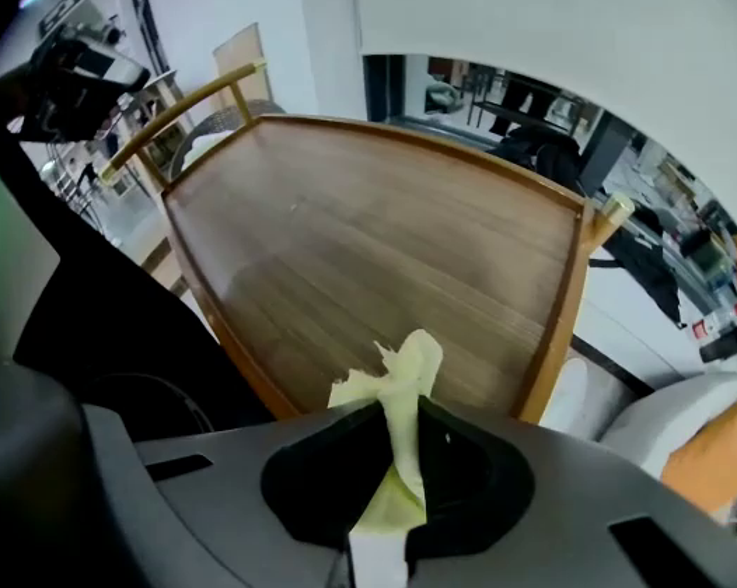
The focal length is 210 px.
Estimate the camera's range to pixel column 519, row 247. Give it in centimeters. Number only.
15.5
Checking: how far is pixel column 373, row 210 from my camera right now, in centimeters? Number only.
20.4
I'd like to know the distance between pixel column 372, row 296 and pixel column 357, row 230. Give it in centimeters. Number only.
7.0
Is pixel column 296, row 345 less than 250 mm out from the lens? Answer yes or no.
yes
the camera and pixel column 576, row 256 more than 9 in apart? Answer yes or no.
no
